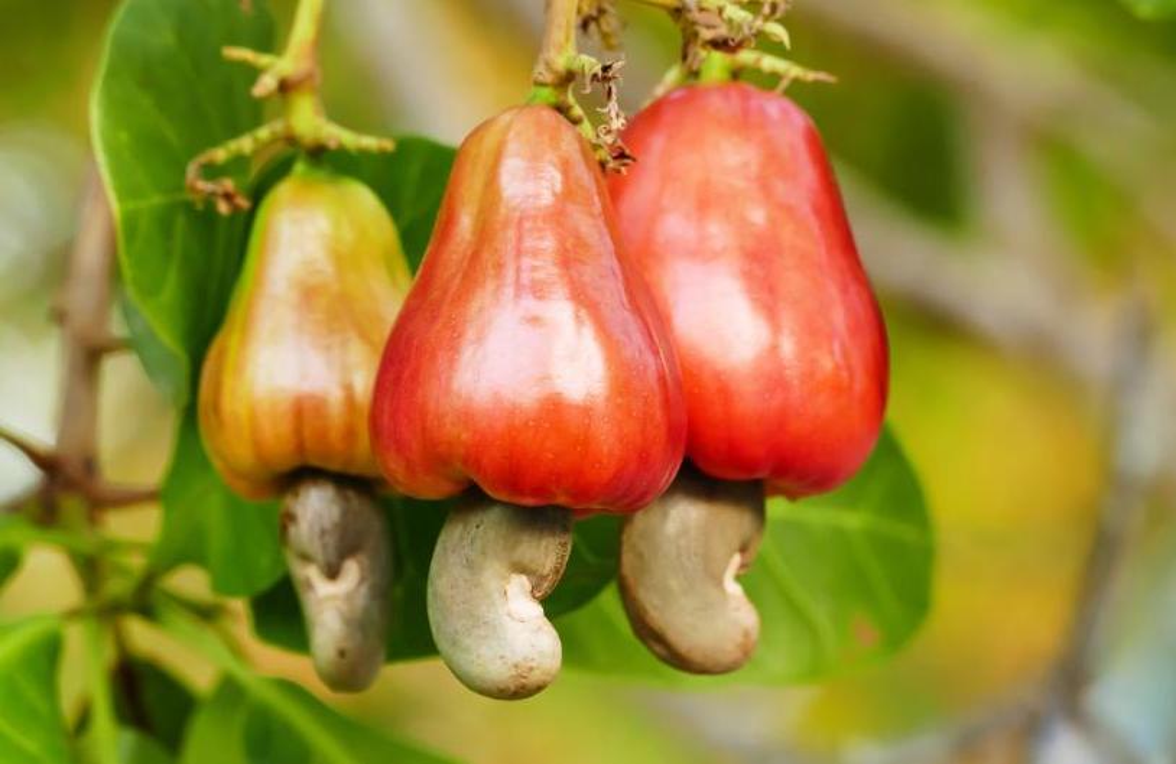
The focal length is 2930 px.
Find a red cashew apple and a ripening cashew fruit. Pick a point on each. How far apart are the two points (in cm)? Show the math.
Red cashew apple: at (740, 351), depth ≈ 49.6 cm
Ripening cashew fruit: at (523, 387), depth ≈ 46.8 cm
Difference across the image ≈ 3.7 cm
Depth difference = 49.6 − 46.8 = 2.8 cm
Distance = √(difference across the image² + depth difference²) = √(3.7² + 2.8²) = 4.6 cm
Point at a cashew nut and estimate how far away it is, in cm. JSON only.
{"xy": [340, 574], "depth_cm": 52.4}
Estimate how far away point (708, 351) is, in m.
0.497
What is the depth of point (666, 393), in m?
0.477
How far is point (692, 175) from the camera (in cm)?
51.3
